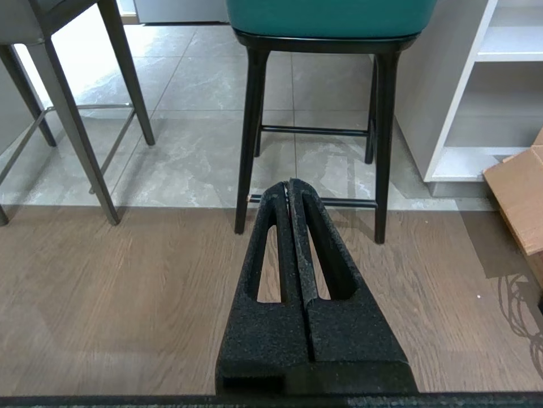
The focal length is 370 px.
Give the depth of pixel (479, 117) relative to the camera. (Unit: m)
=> 1.235 m or so.
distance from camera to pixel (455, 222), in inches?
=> Maybe 41.6 in.
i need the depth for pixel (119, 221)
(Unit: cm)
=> I'd estimate 105.7 cm.
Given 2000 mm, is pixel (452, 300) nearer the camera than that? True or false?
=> true
